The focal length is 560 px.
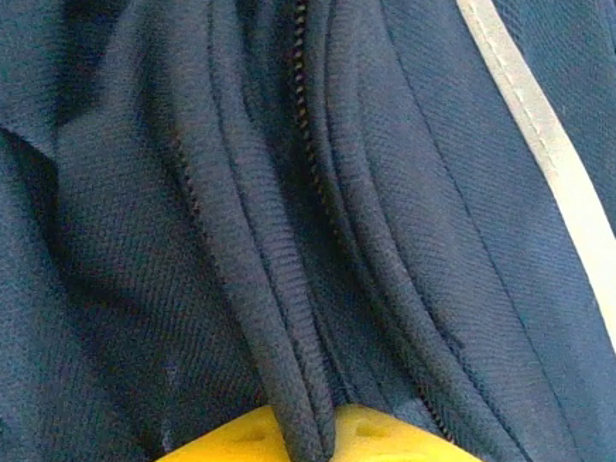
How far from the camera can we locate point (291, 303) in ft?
0.251

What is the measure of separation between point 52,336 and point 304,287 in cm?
4.7

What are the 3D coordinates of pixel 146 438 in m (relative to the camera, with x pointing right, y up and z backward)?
(-0.029, -0.038, -0.101)

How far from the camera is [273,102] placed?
0.280 ft

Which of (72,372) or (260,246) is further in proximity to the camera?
(72,372)

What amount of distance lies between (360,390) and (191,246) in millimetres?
37

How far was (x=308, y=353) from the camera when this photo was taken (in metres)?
0.077

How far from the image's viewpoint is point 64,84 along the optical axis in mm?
97

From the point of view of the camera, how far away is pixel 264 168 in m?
0.077

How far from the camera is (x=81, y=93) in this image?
0.098m

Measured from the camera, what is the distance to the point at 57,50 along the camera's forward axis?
0.097 metres

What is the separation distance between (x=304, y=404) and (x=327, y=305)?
0.063ft

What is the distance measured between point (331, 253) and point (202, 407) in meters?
0.035

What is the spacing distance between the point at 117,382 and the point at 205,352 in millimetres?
19

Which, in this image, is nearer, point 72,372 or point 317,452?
point 317,452

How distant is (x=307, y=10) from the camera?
0.083 metres

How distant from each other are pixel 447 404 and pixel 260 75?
0.210 feet

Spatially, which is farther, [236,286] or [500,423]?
[500,423]

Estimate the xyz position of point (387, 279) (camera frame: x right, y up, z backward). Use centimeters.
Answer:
(1.3, -0.8, -8.8)

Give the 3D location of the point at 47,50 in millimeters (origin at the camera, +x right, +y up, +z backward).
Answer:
(-45, 31, -96)

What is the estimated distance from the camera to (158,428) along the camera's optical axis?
99 millimetres
